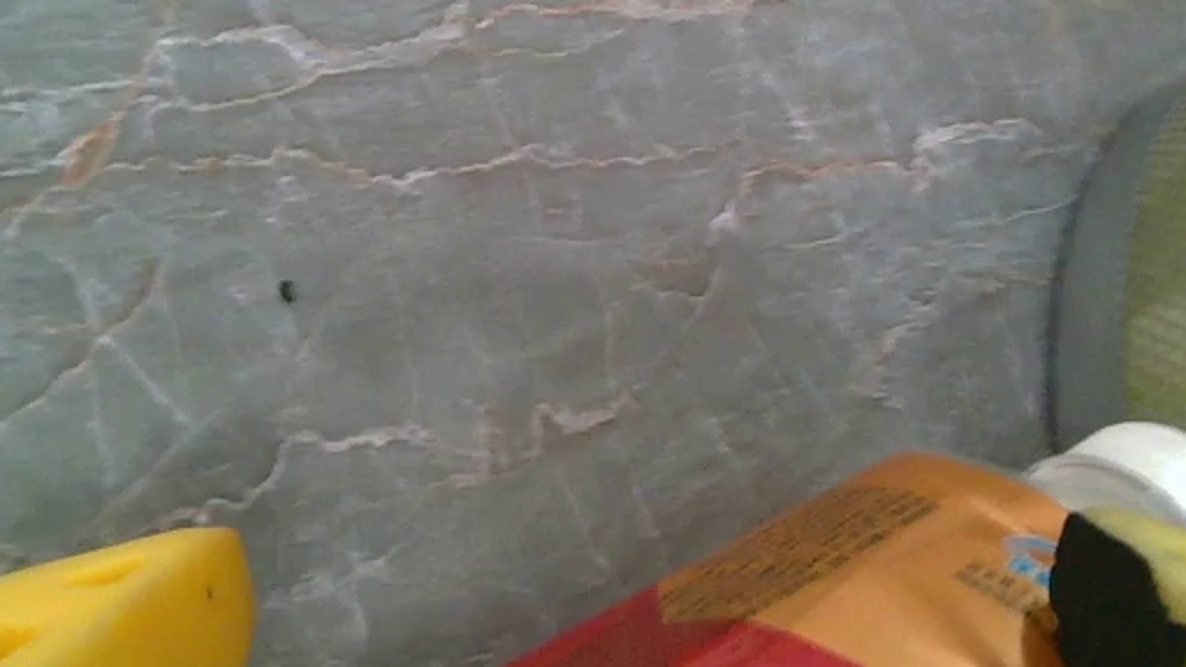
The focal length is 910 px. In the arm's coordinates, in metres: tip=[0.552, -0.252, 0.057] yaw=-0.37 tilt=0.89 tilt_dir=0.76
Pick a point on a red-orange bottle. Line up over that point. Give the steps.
Red-orange bottle: pixel (828, 651)
Spot straight below the gripper: (517, 565)
Error right in the picture ≈ 0.011 m
Error up in the picture ≈ -0.008 m
Picture right, in the arm's axes = (cos(yaw), sin(yaw)) = (cos(-0.37), sin(-0.37)) = (0.932, -0.362)
Picture up, in the arm's axes = (-sin(yaw), cos(yaw)) = (0.362, 0.932)
Move = error right * picture right + error up * picture up = 0.011 * (0.932, -0.362) + (-0.008) * (0.362, 0.932) = (0.007, -0.011) m
Goal = tip + move = (0.552, -0.252) + (0.007, -0.011) = (0.559, -0.263) m
Length of the move = sqrt(0.007^2 + (-0.011)^2) = 0.013 m
Lined up to begin with (within 0.02 m)? 0.013 < 0.02, so yes
